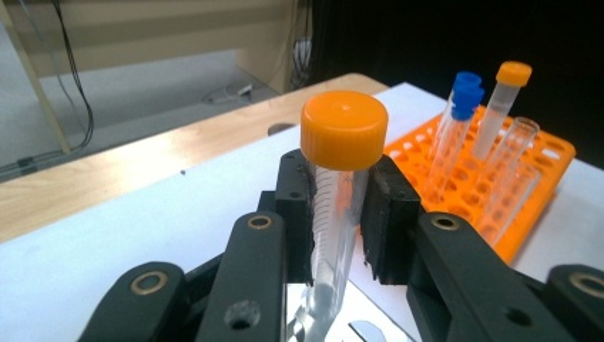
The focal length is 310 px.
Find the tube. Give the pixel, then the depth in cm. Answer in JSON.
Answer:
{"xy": [342, 136], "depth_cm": 7.6}

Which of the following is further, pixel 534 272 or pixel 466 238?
pixel 534 272

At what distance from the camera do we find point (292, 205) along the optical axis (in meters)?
0.080

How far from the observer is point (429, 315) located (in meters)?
0.071

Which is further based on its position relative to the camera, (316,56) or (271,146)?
(316,56)

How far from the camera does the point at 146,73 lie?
2.001 m

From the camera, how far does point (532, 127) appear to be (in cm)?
19.4

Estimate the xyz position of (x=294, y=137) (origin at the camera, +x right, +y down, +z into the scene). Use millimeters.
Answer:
(-9, -39, 362)

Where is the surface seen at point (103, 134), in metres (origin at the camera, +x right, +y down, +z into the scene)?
(-0.937, -0.172, 1.451)

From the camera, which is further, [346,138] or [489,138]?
[489,138]

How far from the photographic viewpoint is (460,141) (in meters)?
0.210

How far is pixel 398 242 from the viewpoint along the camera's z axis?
81mm

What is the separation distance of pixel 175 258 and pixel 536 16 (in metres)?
1.062

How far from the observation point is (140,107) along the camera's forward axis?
1.667 meters

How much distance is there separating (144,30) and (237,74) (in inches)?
33.72

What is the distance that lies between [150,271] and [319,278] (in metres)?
0.054

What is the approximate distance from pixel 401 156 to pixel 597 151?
2.925 feet

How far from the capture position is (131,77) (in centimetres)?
193.3
